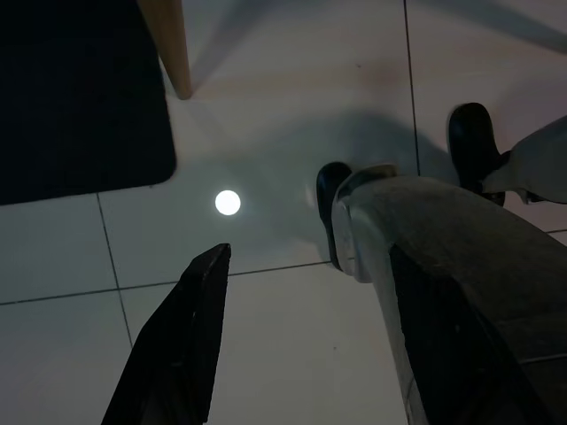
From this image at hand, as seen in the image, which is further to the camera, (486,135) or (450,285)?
(486,135)

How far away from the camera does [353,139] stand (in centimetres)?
58.8

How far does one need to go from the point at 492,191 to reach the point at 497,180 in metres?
0.033

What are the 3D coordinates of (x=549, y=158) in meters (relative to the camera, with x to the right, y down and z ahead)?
(0.293, -0.061, 0.372)

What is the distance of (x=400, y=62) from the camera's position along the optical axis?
577 mm

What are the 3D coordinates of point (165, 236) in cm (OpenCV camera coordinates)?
(-20.1, 4.0, 61.4)

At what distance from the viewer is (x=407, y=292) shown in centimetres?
9.7

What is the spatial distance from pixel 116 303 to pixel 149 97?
1.197 feet

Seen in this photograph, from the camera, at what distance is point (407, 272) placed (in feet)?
0.315

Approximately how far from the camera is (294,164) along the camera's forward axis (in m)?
0.595

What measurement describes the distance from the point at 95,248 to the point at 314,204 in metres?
0.393

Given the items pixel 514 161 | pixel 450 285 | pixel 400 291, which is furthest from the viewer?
pixel 514 161

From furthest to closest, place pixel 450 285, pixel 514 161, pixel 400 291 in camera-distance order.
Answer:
pixel 514 161 → pixel 400 291 → pixel 450 285

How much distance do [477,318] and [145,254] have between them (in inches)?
24.23

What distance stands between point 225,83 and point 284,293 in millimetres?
374

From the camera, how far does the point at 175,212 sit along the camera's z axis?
1.994 feet

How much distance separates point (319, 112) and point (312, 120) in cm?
1.8

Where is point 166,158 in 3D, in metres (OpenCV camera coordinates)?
(-0.191, -0.094, 0.587)

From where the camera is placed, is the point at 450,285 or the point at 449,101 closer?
the point at 450,285

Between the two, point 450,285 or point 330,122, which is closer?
point 450,285

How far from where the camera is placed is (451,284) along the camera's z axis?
80mm

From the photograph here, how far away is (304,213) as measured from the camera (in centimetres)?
60.8

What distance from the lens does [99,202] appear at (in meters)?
0.604
